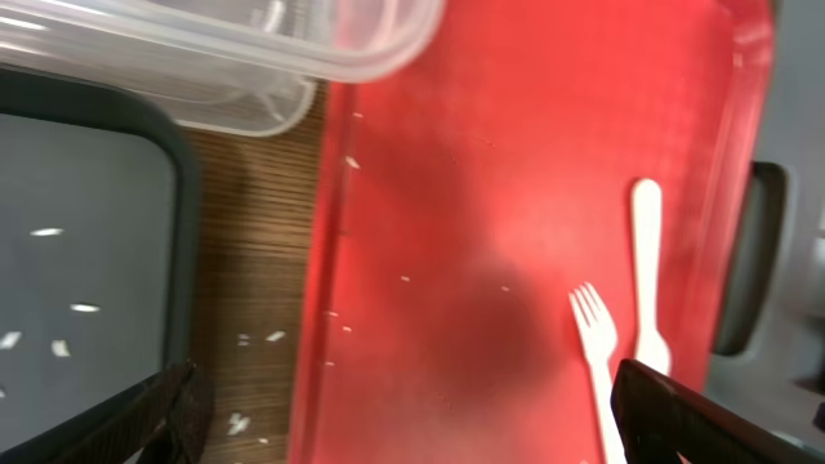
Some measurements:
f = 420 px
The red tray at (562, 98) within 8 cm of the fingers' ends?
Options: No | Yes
No
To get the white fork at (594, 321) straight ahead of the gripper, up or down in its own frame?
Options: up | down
down
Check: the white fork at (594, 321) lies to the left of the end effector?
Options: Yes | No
No
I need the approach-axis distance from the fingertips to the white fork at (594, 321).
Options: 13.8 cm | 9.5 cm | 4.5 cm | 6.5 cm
13.8 cm
